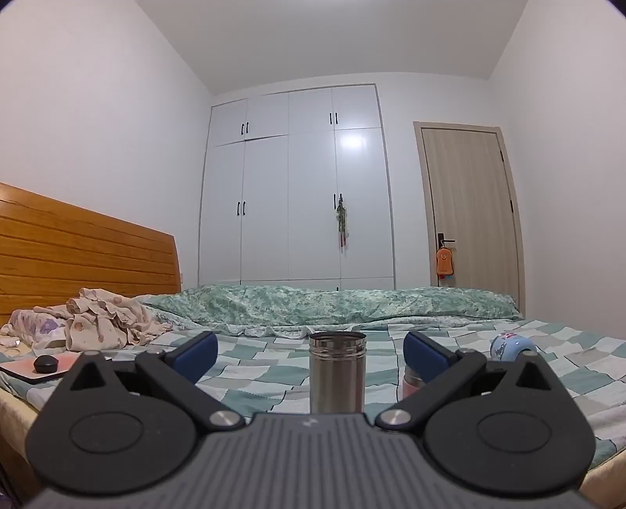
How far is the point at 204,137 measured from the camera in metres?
2.73

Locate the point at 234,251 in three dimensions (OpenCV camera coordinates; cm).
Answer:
(-72.9, -8.6, 260.7)

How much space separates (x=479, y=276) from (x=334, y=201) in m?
1.43

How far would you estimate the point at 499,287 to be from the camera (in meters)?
2.20

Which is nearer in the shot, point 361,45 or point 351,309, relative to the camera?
point 351,309

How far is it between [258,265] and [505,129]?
110.22 inches

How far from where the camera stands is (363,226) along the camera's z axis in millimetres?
2440

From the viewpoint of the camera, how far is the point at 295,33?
2.06 metres

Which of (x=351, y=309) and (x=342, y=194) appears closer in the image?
(x=351, y=309)

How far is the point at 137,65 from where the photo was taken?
1575 mm

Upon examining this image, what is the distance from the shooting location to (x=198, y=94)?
8.385ft

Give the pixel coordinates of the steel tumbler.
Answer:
(337, 371)

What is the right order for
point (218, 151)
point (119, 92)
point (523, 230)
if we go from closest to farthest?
1. point (119, 92)
2. point (523, 230)
3. point (218, 151)

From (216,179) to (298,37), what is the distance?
63.51 inches

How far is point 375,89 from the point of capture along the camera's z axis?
2.56m

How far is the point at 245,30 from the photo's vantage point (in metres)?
1.97

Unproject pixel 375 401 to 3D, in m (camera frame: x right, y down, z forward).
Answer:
(0.105, 0.240, 0.450)

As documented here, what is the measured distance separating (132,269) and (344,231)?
5.498 ft
